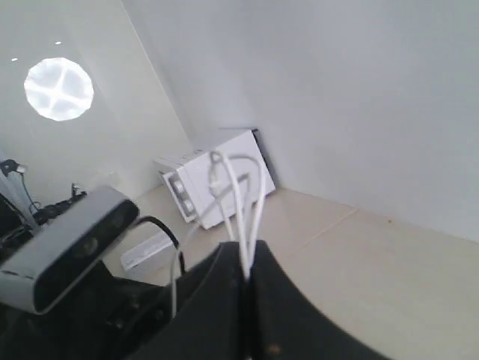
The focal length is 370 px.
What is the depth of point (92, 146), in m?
2.051
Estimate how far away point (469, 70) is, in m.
0.570
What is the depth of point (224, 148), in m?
1.260
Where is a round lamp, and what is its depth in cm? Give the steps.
Location: (58, 89)
Opposite edges: (34, 109), (83, 69)
Size in pixels = √((83 − 34)² + (109 − 69)²) = 63 px
True size ≈ 32.4 cm
Distance = focal length × true size ÷ size in pixels = 370 × 32.4 ÷ 63 = 190.3 cm
